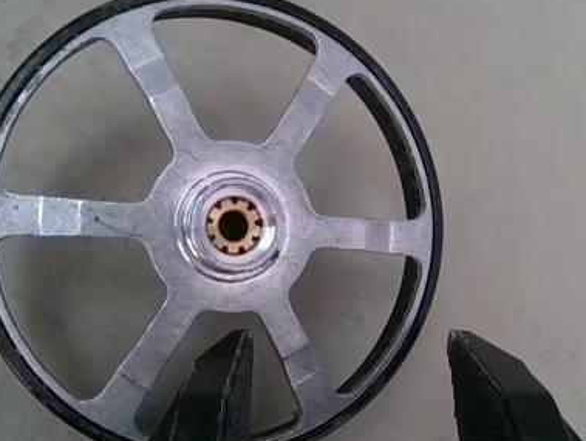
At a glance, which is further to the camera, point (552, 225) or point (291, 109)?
point (552, 225)

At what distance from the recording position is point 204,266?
0.314ft

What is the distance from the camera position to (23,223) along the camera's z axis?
9.6 cm

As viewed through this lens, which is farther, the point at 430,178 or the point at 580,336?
the point at 580,336

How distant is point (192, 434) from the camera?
0.072m

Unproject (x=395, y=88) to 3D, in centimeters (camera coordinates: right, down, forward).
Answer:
(1.9, -2.4, 11.5)

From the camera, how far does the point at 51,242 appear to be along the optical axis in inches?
4.66

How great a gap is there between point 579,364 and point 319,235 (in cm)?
9.0

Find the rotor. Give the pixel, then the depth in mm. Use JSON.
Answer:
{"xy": [212, 223], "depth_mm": 96}

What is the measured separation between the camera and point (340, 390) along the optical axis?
0.105 meters

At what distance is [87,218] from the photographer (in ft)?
0.302

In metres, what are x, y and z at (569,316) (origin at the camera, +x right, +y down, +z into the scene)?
(0.071, 0.025, 0.156)

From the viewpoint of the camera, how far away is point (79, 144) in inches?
5.02

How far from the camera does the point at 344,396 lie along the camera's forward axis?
104 mm

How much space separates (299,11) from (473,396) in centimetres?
7.1

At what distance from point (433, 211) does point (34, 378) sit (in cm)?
7.5
